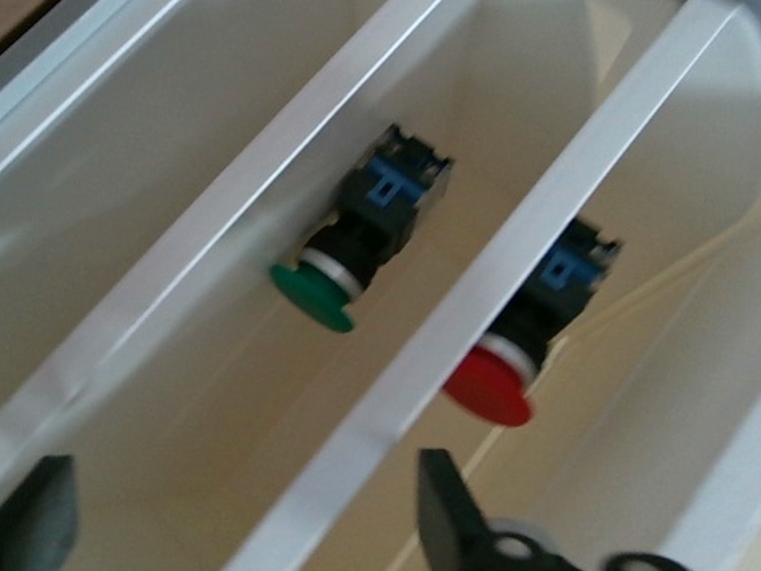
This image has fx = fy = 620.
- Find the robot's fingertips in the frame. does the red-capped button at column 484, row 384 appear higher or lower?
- higher
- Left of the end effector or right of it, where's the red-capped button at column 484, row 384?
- right
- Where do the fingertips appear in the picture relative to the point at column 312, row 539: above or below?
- above
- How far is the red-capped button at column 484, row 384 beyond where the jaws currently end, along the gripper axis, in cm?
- 6.5 cm
